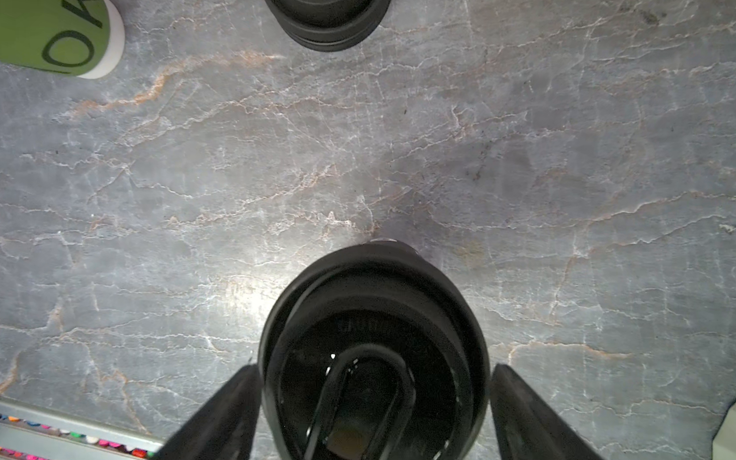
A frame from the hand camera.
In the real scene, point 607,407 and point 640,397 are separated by 23 mm, point to point.
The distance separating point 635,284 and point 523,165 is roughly 109 mm.
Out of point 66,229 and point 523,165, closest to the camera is point 523,165.
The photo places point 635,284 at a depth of 206 mm.
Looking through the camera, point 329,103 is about 212 mm away.
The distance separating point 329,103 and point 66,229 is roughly 237 mm.
